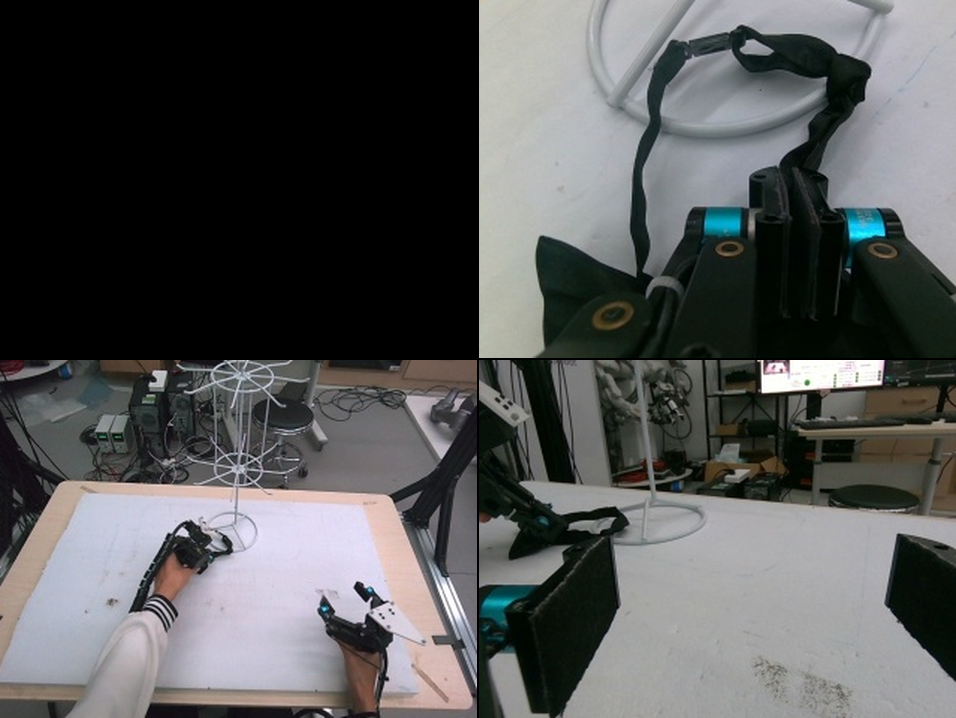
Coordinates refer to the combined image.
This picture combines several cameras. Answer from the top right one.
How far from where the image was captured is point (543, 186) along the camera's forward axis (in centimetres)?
14.9

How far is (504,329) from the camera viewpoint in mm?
131

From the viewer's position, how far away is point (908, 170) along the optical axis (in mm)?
112

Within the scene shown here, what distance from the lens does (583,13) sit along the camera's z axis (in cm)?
18.0

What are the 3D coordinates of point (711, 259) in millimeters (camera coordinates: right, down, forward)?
(-1, 16, 68)

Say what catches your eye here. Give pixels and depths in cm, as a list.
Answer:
- black strap (811,147): 10.1 cm

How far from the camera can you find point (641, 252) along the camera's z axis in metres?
0.13

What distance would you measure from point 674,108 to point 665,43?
3.6cm

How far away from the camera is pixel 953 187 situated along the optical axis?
0.11 metres

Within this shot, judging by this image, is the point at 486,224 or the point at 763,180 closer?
the point at 763,180

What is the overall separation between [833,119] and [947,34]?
7.0 centimetres

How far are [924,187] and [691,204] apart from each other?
0.08 metres

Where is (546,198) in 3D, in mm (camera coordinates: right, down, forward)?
(-71, 8, 147)

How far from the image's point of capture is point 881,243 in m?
0.07

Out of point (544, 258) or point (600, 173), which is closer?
point (544, 258)

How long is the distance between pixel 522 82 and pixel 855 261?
0.17 meters

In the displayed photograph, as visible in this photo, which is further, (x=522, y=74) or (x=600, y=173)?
(x=522, y=74)

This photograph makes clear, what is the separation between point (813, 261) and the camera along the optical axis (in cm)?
7.4
